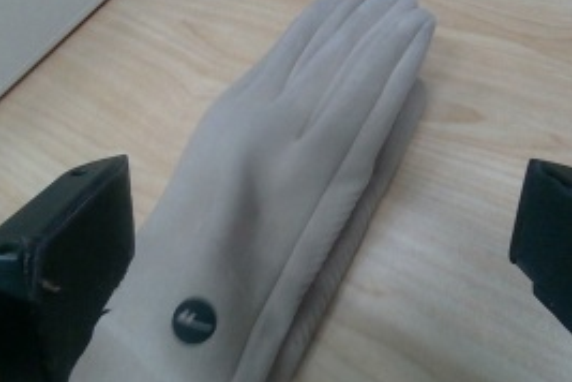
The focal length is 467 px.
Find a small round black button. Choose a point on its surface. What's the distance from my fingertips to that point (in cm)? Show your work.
Where the fingertips would meet: pixel (311, 196), depth: about 11.2 cm
Small round black button: pixel (191, 322), depth: about 16.2 cm
Forward = object depth - fingertip depth = 16.2 - 11.2 = 5.0 cm
Right of the fingertips: about -3.8 cm
Down from the fingertips: about 4.8 cm
Total distance = sqrt(forward^2 + right^2 + down^2) = sqrt(5.0^2 + (-3.8)^2 + 4.8^2) = 7.9 cm
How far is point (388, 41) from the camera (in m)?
0.19
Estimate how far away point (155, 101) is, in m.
0.26
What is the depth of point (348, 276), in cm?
18.5
